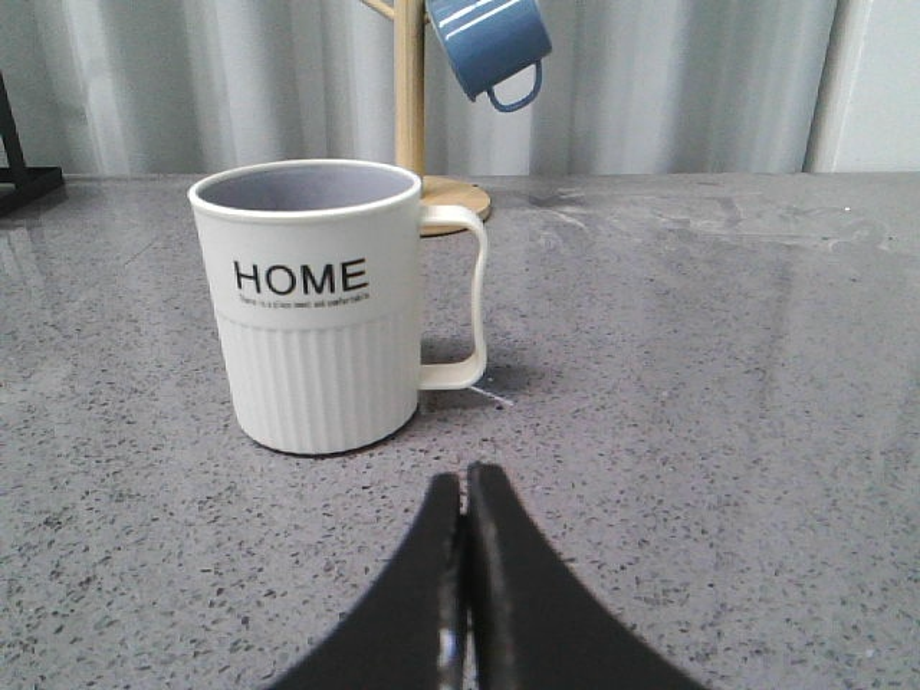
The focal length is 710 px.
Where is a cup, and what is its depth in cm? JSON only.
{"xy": [308, 240], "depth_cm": 23.0}
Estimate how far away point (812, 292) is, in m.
0.418
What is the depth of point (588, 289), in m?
0.422
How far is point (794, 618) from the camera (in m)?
0.203
